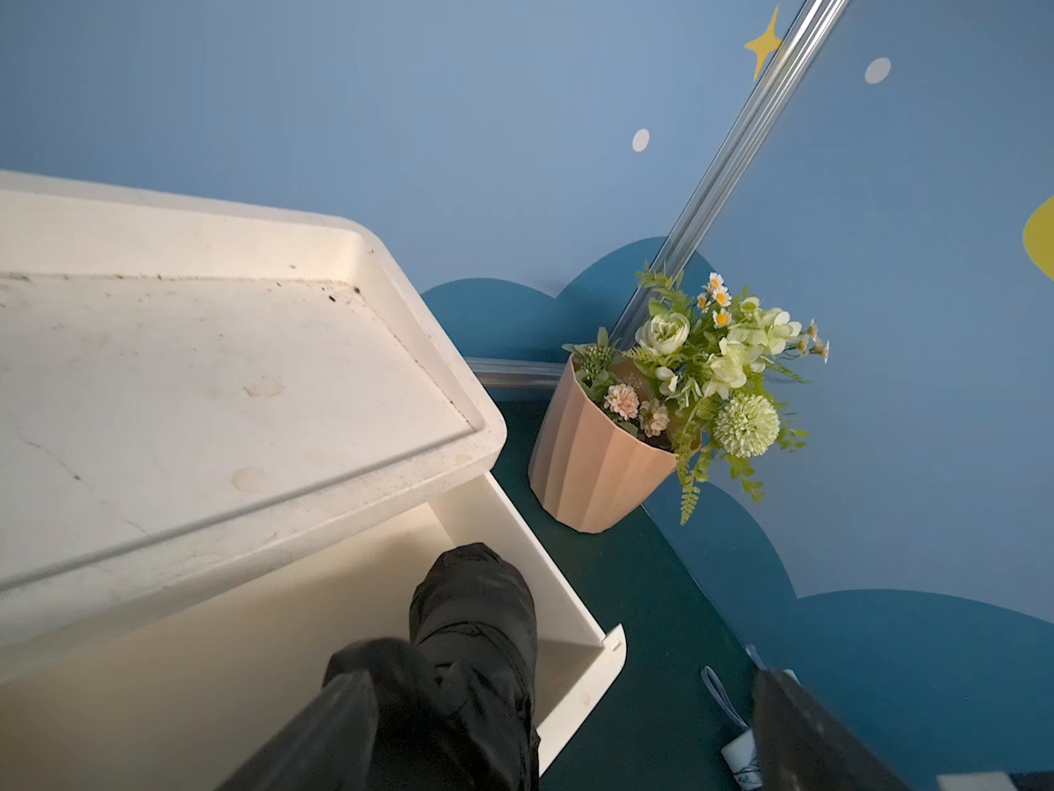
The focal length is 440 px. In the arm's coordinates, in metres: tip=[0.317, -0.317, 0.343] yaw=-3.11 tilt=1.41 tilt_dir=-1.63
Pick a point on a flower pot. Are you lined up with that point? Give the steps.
Flower pot: pixel (595, 470)
Where the gripper would land if it went straight down: below the picture
Offset right in the picture ≈ 0.148 m
Offset up in the picture ≈ 0.325 m
Picture right, in the arm's axes = (cos(yaw), sin(yaw)) = (cos(-3.11), sin(-3.11)) = (-1.000, -0.032)
Picture up, in the arm's axes = (-sin(yaw), cos(yaw)) = (0.032, -1.000)
Move = offset right × picture right + offset up × picture up = 0.148 × (-1.000, -0.032) + 0.325 × (0.032, -1.000) = (-0.138, -0.330) m
New position = tip + move = (0.317, -0.317) + (-0.138, -0.330) = (0.179, -0.647) m
Distance to move = √((-0.138)² + (-0.330)²) = 0.358 m
Lined up (within 0.02 m)? 0.358 ≥ 0.02, so no
